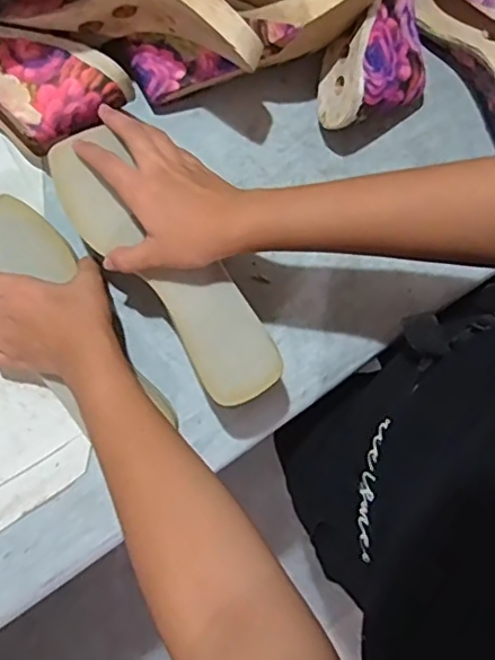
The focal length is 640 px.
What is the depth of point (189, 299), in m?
0.467
